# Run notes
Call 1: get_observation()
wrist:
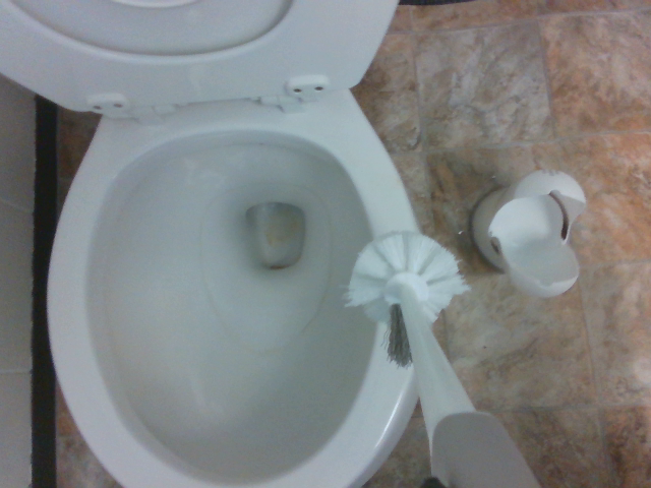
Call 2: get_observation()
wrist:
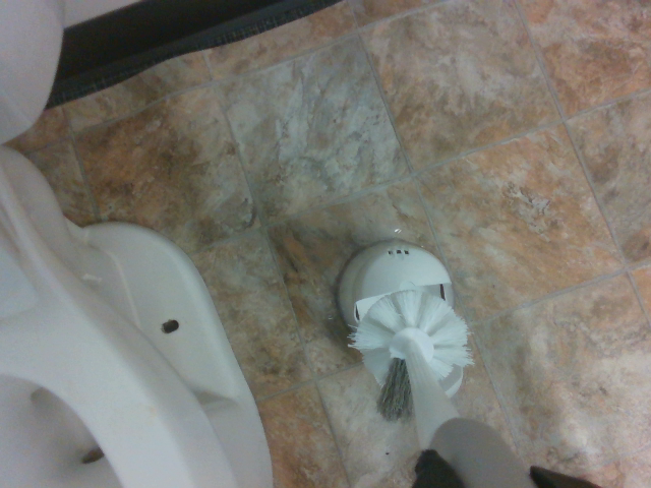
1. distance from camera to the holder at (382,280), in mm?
approximately 575 millimeters
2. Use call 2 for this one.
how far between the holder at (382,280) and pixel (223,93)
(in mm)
approximately 367 millimeters
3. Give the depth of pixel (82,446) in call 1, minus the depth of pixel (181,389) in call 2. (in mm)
504 millimeters
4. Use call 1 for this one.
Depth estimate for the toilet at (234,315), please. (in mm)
approximately 761 millimeters
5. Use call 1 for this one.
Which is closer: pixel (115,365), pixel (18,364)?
pixel (115,365)
